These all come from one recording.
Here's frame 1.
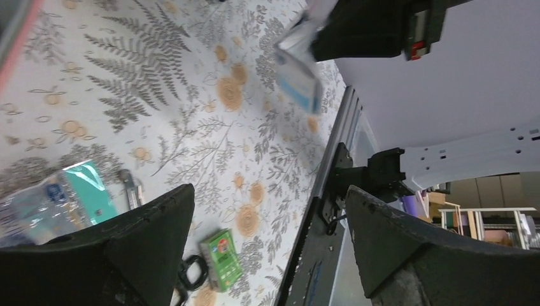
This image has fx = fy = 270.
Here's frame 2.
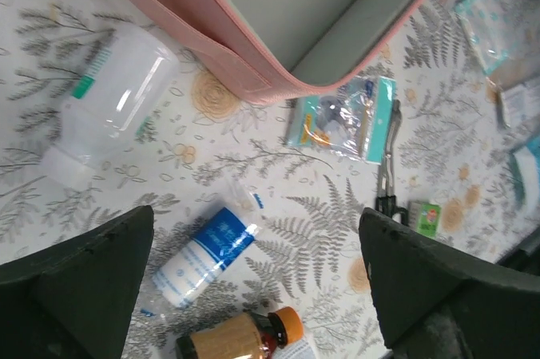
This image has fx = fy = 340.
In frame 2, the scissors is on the right.
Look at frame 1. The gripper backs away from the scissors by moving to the right.
